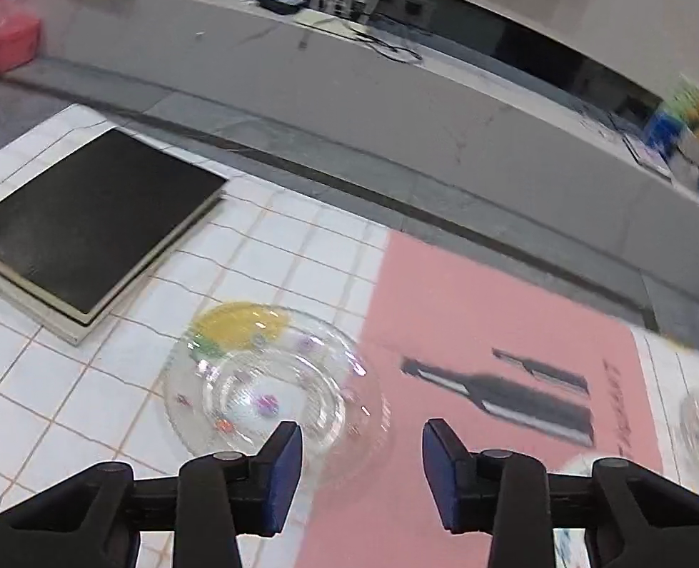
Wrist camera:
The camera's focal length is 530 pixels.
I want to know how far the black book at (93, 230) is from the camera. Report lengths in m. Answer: It's roughly 0.376 m from the lens.
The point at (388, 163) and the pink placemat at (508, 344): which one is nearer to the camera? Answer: The pink placemat at (508, 344) is the nearer one.
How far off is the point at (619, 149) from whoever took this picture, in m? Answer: Somewhere near 1.402 m.
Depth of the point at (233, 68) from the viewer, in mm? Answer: Depth: 1424 mm.
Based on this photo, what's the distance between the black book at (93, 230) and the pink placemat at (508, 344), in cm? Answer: Estimated: 35.8 cm.
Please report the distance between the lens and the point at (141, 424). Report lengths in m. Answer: Roughly 0.302 m from the viewpoint.
